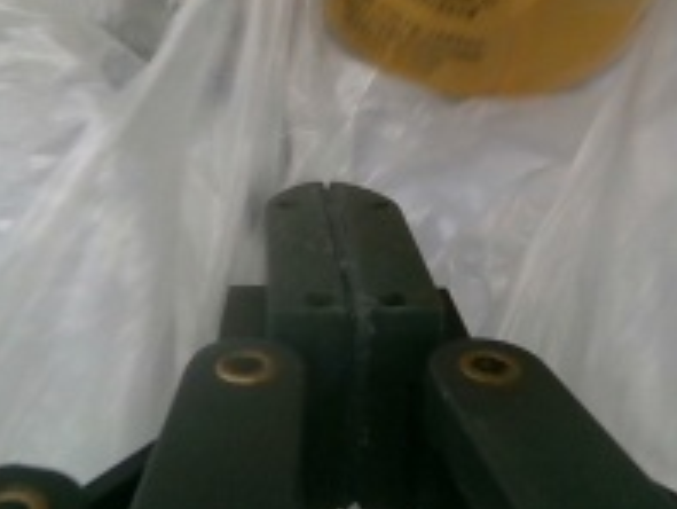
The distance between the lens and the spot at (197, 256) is 4.4 inches.
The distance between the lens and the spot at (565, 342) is 5.0 inches.
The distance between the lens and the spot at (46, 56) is 5.1 inches.
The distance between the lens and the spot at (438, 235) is 5.0 inches.
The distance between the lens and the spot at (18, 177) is 4.6 inches.
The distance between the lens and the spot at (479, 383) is 2.9 inches.
